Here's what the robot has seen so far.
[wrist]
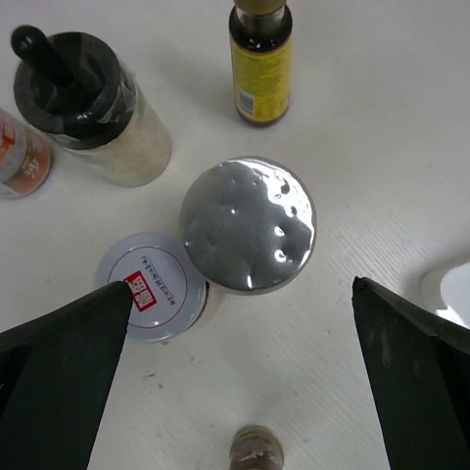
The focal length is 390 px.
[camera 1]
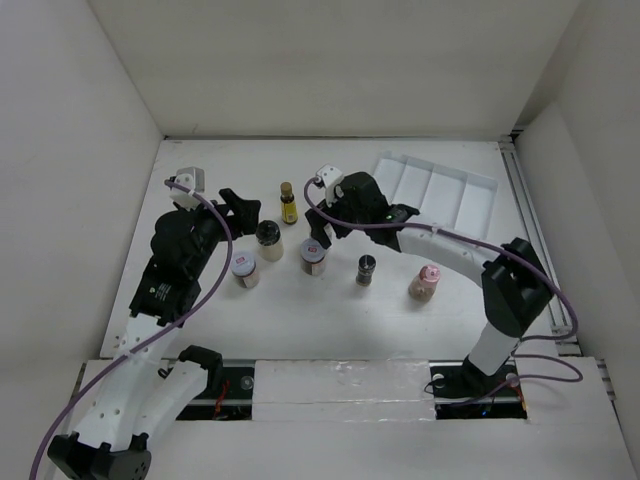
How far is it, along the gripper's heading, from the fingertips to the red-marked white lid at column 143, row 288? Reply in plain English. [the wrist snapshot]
The forward distance from the fingertips along the gripper's pointing direction to the red-marked white lid at column 143, row 288 is 3.3 cm.
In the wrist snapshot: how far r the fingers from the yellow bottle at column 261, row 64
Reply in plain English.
The distance from the fingertips to the yellow bottle at column 261, row 64 is 14.6 cm.
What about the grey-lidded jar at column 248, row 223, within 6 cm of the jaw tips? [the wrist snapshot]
yes
